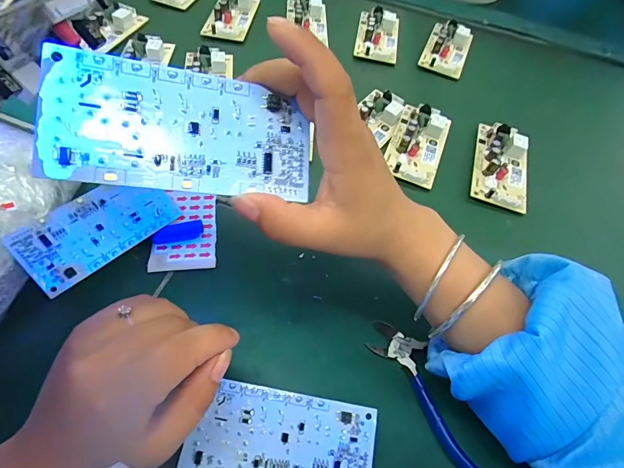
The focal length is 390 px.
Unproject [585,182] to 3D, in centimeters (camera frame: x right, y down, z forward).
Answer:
(35.5, -6.8, 50.7)

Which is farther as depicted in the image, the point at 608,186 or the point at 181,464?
the point at 608,186

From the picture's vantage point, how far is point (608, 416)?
0.201 m

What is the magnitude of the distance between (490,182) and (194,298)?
0.295m

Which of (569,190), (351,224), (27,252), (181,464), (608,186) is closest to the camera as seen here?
(351,224)

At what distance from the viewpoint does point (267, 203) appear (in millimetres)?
178

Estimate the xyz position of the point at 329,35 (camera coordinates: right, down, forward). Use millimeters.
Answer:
(23, -265, 521)

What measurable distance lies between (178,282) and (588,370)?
27.4 cm

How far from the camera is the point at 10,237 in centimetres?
27.5

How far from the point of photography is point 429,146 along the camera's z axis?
414mm

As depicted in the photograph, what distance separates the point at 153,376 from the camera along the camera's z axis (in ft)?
0.542

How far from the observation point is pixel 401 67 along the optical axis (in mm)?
498

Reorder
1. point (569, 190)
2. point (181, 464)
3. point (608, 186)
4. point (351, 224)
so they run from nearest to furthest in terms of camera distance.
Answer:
1. point (351, 224)
2. point (181, 464)
3. point (608, 186)
4. point (569, 190)

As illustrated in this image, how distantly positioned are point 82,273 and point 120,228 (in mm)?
43

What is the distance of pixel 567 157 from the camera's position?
0.561m

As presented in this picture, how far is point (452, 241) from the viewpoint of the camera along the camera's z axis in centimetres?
22.6

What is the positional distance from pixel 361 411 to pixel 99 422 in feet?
0.511

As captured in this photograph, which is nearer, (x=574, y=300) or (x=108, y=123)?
(x=108, y=123)

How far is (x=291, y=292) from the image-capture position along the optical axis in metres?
0.315

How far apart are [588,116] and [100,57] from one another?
0.619 metres

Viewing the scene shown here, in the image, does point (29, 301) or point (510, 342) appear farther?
point (29, 301)

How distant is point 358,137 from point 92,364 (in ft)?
0.494

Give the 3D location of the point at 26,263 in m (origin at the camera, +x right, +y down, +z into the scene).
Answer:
(-0.201, 0.021, 0.275)
